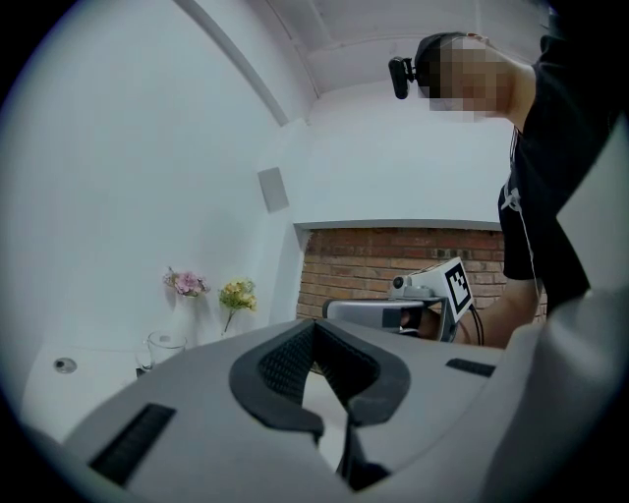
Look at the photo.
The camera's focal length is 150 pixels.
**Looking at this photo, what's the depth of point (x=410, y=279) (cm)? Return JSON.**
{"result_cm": 18.1}

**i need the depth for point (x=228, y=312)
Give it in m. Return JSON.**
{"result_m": 0.578}

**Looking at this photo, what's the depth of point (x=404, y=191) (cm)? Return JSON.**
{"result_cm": 59.5}

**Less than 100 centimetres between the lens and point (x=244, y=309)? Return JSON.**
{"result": true}

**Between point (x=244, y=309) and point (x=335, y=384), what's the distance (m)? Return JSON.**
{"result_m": 0.654}

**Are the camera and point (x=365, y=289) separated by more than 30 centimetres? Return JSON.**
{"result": true}

